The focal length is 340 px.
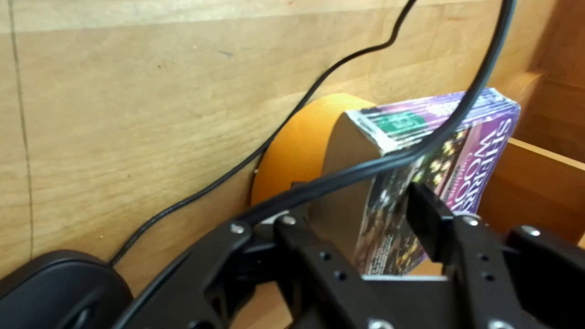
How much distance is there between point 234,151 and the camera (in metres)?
0.180

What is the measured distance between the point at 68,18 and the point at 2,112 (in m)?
0.037

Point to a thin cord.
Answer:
(192, 197)

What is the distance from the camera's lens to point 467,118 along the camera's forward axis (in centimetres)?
17.7

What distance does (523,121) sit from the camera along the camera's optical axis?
19.66 inches

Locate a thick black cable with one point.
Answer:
[331, 184]

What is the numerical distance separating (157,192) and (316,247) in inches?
3.73

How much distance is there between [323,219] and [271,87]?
2.95 inches

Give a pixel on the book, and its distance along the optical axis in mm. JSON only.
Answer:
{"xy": [388, 228], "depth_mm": 159}

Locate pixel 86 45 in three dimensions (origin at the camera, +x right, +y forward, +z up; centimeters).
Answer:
(-7.2, 11.6, 4.2)

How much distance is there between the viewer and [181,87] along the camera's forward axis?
0.475 feet

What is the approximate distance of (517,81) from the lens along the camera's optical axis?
1.422 ft

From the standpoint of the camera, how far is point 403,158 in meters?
0.126

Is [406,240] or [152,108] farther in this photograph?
[406,240]

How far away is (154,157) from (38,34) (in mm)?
61

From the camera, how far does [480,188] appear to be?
0.237 meters

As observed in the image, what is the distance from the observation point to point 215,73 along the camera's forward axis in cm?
15.2

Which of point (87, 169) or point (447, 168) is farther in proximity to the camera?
point (447, 168)

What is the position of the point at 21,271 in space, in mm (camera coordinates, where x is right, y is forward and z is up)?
(-105, 129, -40)

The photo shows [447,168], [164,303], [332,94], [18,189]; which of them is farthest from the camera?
[332,94]
